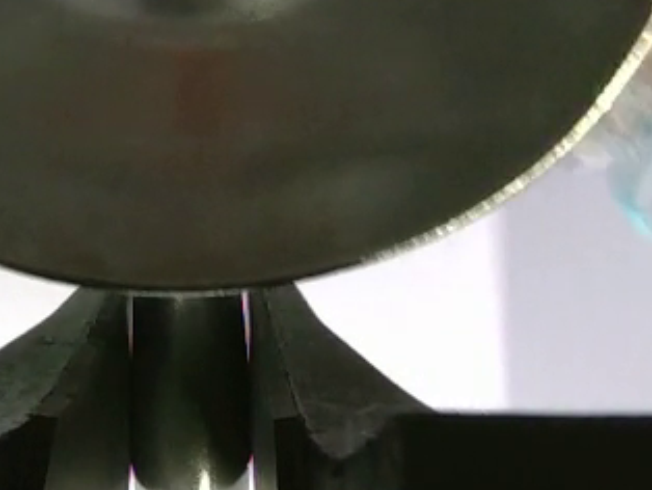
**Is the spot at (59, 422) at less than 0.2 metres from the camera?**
yes

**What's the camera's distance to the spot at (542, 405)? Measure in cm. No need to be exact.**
69

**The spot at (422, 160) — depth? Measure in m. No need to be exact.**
0.09

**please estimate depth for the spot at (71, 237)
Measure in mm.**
89

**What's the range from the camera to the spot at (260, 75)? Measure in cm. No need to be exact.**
11

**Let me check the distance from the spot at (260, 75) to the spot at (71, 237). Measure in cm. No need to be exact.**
3

